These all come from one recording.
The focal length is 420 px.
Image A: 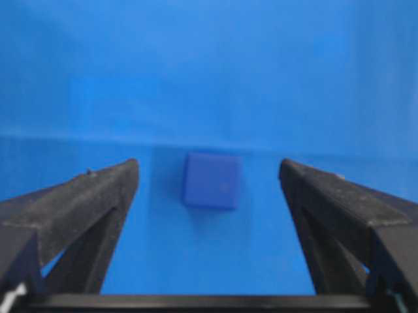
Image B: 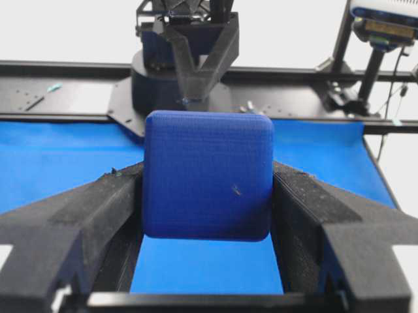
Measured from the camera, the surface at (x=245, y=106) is 702 millimetres away.
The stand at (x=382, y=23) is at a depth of 408 millimetres.
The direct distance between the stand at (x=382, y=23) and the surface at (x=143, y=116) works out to 351 millimetres.
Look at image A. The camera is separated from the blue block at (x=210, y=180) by 289 millimetres.
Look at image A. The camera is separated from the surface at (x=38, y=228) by 93 millimetres.
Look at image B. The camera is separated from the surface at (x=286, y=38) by 898 millimetres.
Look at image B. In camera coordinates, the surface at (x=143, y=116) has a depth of 626 millimetres.
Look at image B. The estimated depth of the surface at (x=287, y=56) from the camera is 839 millimetres.
